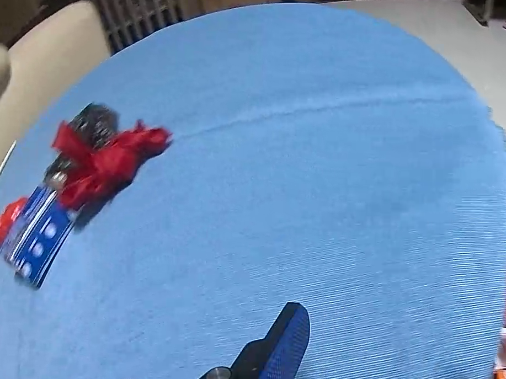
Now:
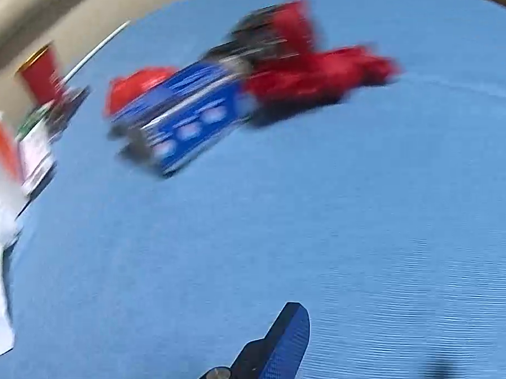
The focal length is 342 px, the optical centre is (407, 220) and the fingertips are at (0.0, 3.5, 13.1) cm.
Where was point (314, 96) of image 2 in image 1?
[106, 189]
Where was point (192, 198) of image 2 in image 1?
[55, 299]
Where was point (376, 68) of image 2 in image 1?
[149, 141]
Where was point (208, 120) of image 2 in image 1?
[48, 236]
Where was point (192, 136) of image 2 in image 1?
[41, 253]
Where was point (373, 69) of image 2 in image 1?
[146, 144]
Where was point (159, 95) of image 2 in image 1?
[18, 226]
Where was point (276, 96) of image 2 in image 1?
[79, 201]
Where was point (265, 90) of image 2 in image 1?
[72, 199]
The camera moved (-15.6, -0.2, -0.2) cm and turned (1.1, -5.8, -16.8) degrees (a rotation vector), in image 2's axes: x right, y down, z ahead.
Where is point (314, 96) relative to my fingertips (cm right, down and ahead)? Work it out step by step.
Match in image 1: (106, 189)
Lens distortion: too large to triangulate
Depth: about 24.7 cm
Right of the camera: about -7.3 cm
Down from the camera: about -9.7 cm
From the fingertips = (right, down, depth) - fingertips = (-7.3, -9.7, 24.7) - (0.0, 3.5, 13.1) = (-7.3, -13.2, 11.6) cm
Would the fingertips close on that exact spot? no
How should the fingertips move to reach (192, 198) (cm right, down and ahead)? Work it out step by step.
Match in image 1: (55, 299)
Lens distortion: too large to triangulate
Depth: about 19.4 cm
Right of the camera: about -14.3 cm
Down from the camera: about -1.5 cm
From the fingertips = (right, down, depth) - fingertips = (-14.3, -1.5, 19.4) - (0.0, 3.5, 13.1) = (-14.3, -5.0, 6.3) cm
Would the fingertips close on that exact spot? no
